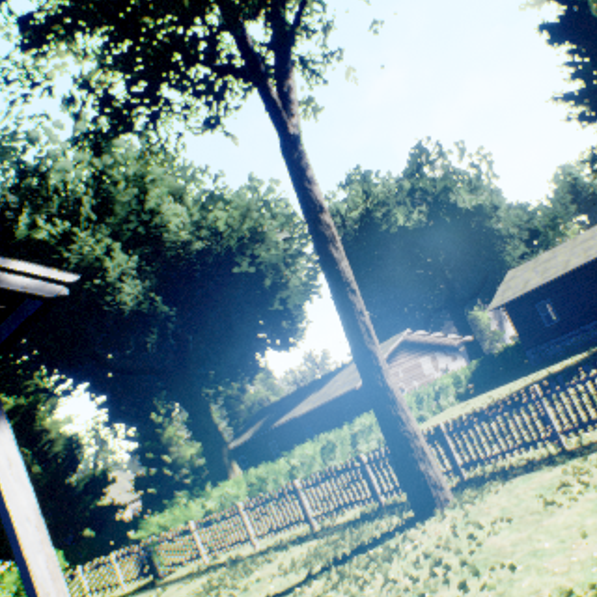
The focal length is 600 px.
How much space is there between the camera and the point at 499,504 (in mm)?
9760

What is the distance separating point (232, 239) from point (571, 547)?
27857mm

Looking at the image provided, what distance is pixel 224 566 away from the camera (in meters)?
17.3

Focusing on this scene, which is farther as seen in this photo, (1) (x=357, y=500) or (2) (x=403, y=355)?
(2) (x=403, y=355)

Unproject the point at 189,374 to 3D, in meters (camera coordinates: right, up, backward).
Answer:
(-6.98, -5.10, -42.22)

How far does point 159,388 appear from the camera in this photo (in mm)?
46699

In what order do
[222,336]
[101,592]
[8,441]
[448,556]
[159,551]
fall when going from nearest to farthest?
[8,441] → [448,556] → [159,551] → [101,592] → [222,336]

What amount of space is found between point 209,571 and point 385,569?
979 centimetres

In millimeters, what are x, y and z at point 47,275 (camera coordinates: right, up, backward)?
(-1934, 186, -5175)

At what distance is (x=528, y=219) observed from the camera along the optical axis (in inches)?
2269

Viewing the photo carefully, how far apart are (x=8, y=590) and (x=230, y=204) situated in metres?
20.5

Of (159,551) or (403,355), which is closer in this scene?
(159,551)

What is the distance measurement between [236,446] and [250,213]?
77.3 feet

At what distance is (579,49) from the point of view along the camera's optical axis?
29473mm

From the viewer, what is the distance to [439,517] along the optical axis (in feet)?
35.7

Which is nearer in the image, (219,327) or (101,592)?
(101,592)

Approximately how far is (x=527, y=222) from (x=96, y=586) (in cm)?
4797

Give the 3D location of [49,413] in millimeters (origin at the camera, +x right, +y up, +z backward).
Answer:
(-21196, -10087, -57156)

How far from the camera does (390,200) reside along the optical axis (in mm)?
49808

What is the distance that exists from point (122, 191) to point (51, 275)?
33.7m

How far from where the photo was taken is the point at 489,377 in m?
39.7

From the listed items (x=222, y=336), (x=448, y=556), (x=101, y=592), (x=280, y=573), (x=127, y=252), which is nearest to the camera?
(x=448, y=556)

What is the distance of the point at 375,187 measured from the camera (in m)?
51.0
